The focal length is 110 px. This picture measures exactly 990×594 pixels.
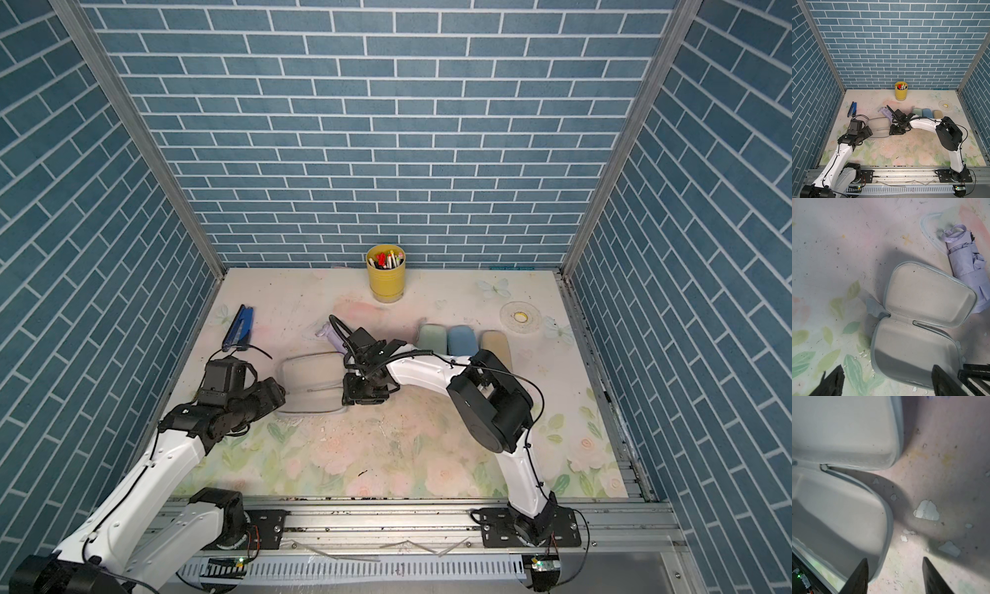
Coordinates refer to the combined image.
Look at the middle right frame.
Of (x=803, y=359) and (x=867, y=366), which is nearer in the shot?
(x=803, y=359)

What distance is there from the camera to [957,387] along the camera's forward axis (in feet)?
0.213

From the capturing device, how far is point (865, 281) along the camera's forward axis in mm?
177

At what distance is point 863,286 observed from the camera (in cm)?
17.5

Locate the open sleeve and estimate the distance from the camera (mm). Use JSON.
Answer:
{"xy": [930, 294], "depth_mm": 197}

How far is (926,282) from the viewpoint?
19.0 cm

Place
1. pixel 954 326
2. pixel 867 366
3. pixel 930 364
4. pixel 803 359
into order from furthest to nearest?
pixel 954 326 > pixel 930 364 > pixel 867 366 > pixel 803 359

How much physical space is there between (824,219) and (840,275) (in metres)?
0.078

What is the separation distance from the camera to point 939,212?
253 mm

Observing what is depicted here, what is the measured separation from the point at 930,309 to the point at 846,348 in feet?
0.502

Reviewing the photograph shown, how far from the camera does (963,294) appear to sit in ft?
0.682

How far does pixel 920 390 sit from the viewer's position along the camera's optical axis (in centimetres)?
19.6

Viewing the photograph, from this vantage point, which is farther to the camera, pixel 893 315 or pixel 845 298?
pixel 893 315

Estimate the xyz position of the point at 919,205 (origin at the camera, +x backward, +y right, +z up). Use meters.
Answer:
(-0.233, 0.055, 0.169)

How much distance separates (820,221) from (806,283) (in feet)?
0.279

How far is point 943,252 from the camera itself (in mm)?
247

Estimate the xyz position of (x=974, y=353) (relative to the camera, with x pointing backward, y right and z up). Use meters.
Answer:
(-0.258, 0.194, -0.125)

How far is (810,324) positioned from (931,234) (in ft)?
0.858
